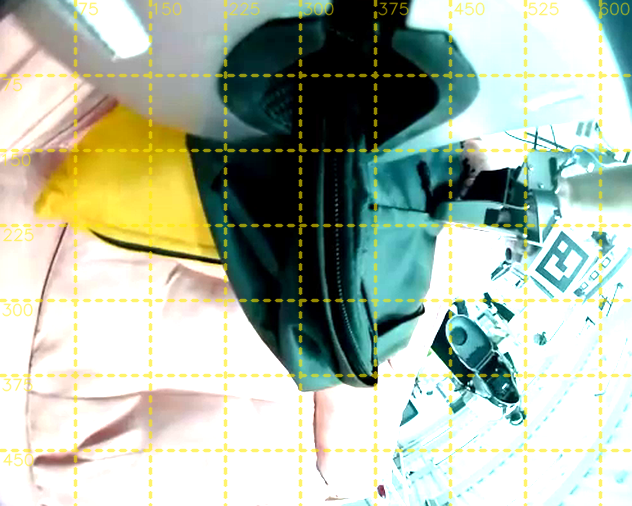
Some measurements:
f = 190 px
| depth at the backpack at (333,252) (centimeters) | 9 |
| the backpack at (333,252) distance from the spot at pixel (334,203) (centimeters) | 2 |
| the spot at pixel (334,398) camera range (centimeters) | 26 |
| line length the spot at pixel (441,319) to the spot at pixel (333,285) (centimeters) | 31 |
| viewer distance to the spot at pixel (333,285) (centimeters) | 9 |
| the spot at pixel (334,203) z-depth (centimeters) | 9 |
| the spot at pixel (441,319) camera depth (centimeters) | 29 |
